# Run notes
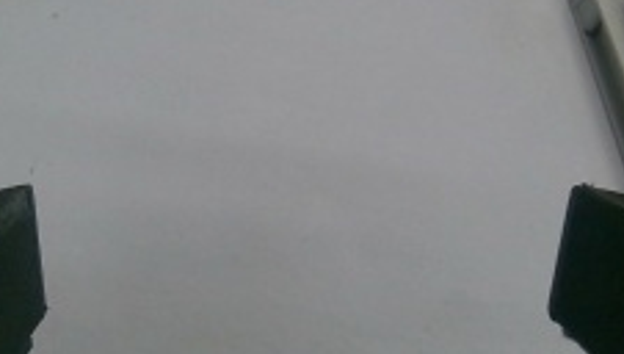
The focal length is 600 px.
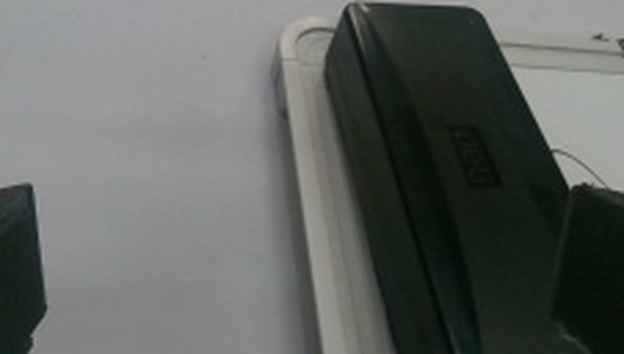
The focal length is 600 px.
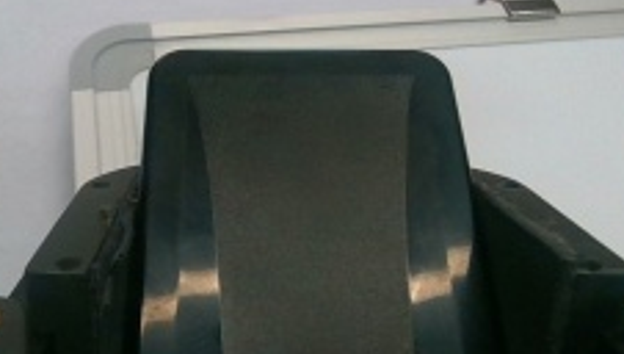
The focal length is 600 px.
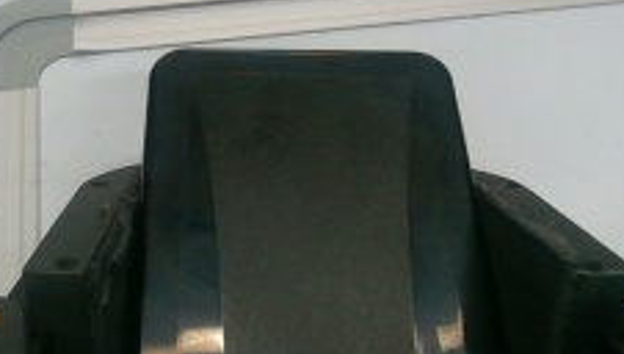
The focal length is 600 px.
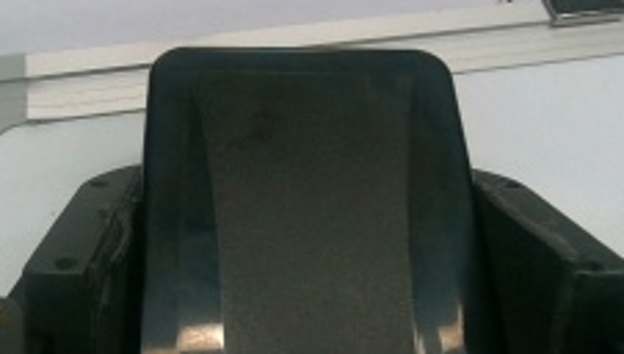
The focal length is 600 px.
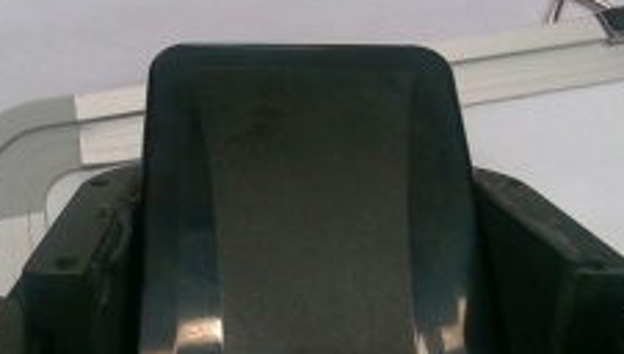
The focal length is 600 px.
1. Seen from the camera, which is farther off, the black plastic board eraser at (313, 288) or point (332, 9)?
point (332, 9)
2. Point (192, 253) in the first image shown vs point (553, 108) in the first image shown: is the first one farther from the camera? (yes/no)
no
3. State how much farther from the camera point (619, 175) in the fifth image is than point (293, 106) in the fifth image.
4.6cm
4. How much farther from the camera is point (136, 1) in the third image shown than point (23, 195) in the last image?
9.8cm
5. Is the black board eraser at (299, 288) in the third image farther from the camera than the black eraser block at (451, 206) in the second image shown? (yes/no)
no
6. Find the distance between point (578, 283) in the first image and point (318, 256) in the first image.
8.0cm
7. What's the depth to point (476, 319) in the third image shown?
8.0cm
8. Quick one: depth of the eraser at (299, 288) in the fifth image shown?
7.6cm
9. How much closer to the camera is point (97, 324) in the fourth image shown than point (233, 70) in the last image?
2.6cm
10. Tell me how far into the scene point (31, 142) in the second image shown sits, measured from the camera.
18.1cm
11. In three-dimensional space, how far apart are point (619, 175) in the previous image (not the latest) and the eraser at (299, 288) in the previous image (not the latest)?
8.9cm
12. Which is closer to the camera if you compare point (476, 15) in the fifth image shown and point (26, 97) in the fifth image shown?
point (26, 97) in the fifth image shown
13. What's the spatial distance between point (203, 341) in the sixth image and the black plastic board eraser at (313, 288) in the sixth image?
1.5cm
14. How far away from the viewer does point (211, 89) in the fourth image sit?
8.9cm
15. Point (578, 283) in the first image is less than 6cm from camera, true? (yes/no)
no
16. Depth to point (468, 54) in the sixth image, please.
13.7cm
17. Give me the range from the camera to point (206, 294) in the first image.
15.4cm
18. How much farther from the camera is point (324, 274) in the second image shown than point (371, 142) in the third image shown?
8.0cm
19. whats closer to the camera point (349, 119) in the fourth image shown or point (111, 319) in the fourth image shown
point (111, 319) in the fourth image shown
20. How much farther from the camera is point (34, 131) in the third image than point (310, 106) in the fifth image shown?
7.9cm
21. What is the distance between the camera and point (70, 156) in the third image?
16.6cm
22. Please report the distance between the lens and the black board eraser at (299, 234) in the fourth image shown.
8.0cm
